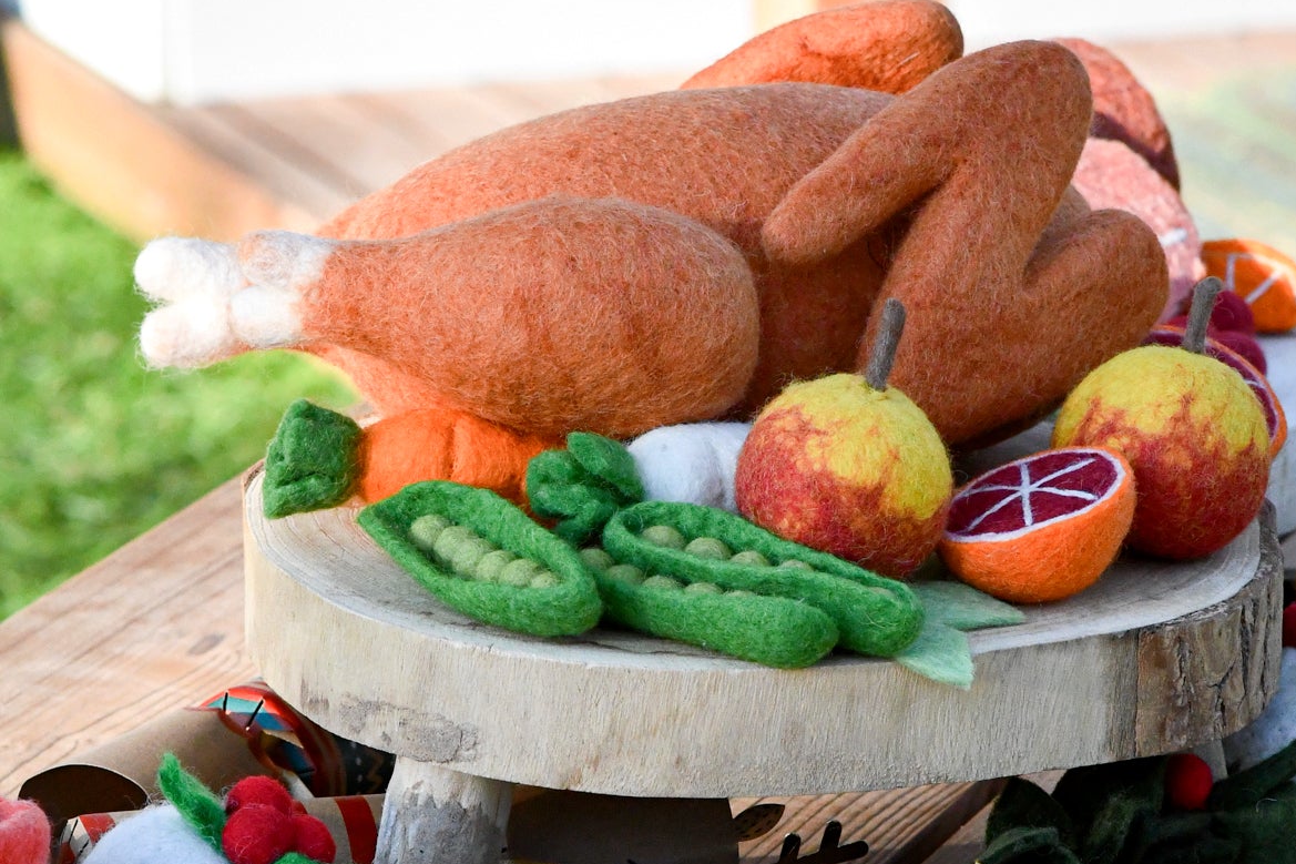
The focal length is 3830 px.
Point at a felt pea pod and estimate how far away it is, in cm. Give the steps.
Location: (765, 571)
Edge pixels: (613, 519), (920, 623)
Apparent span = sqrt((920 - 613)^2 + (623 - 519)^2) = 324 px
Physical span ≈ 8.3 cm
Distance from the camera = focal length * physical span / apparent span = 3830 * 8.3 / 324 = 98.1 cm
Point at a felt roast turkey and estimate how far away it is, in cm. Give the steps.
Location: (727, 247)
Edge pixels: (144, 336), (1166, 176)
Apparent span = sqrt((1166 - 144)^2 + (336 - 176)^2) = 1034 px
Physical span ≈ 28.1 cm
Distance from the camera = focal length * physical span / apparent span = 3830 * 28.1 / 1034 = 104.1 cm
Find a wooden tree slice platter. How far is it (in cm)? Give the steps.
Location: (755, 715)
Edge pixels: (259, 667), (1274, 683)
Apparent span = sqrt((1274 - 259)^2 + (683 - 667)^2) = 1015 px
Physical span ≈ 26.1 cm
Distance from the camera = focal length * physical span / apparent span = 3830 * 26.1 / 1015 = 98.5 cm
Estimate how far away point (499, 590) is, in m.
0.973
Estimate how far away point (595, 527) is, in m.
1.007
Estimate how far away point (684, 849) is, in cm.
107.5
